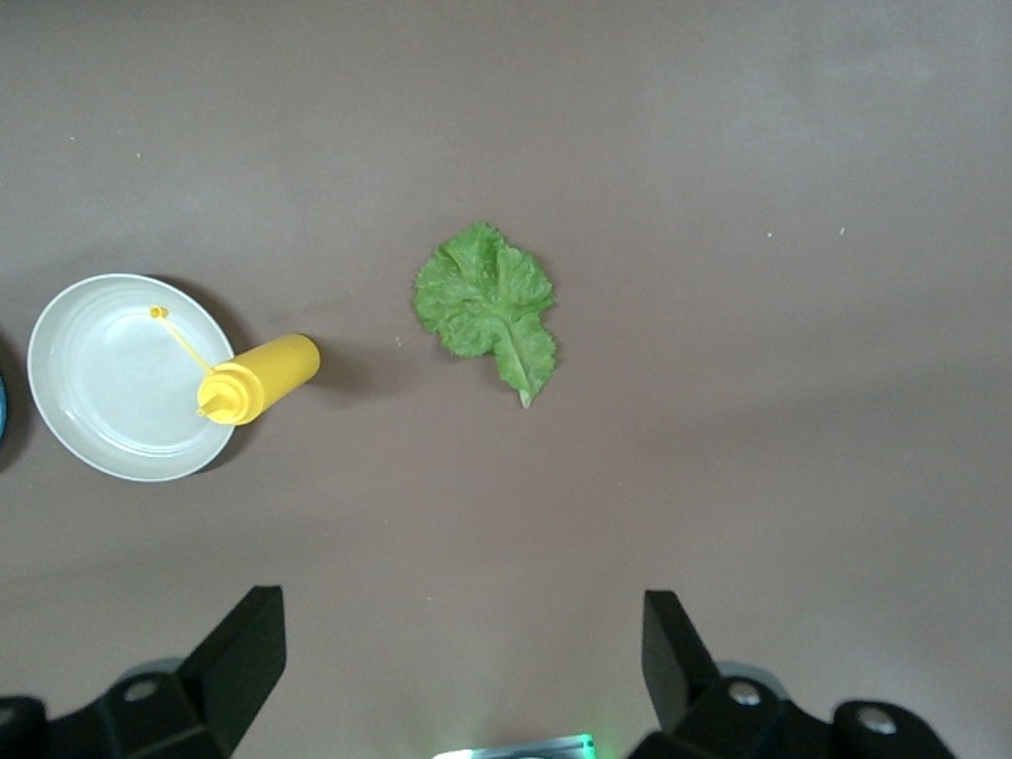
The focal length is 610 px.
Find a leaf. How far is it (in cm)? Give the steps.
Pixel: (483, 291)
Opposite edges: (430, 258), (554, 350)
Span in the image = √((554 − 430)² + (350 − 258)²) = 154 px
Real span ≈ 14.1 cm
Depth = focal length × real span ÷ span in the image = 610 × 14.1 ÷ 154 = 55.9 cm
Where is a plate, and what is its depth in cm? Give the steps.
Pixel: (114, 383)
Opposite edges: (129, 274), (129, 479)
Span in the image = 479 − 274 = 205 px
Real span ≈ 20.0 cm
Depth = focal length × real span ÷ span in the image = 610 × 20.0 ÷ 205 = 59.5 cm
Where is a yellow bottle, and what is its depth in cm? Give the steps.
Pixel: (244, 386)
Opposite edges: (245, 354), (269, 405)
Span in the image = √((269 − 245)² + (405 − 354)²) = 56 px
Real span ≈ 4.3 cm
Depth = focal length × real span ÷ span in the image = 610 × 4.3 ÷ 56 = 46.8 cm
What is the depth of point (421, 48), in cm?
51.9
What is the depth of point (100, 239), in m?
0.561
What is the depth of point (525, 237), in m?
0.555
